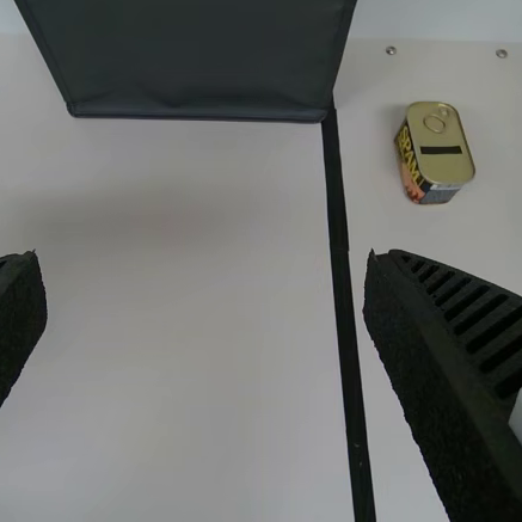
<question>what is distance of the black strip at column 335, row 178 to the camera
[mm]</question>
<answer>501 mm</answer>
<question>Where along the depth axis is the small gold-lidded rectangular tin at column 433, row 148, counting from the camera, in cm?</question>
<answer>46.5 cm</answer>
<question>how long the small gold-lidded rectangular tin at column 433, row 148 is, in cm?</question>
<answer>10.6 cm</answer>
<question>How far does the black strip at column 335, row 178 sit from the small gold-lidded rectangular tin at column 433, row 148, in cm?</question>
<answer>10.1 cm</answer>
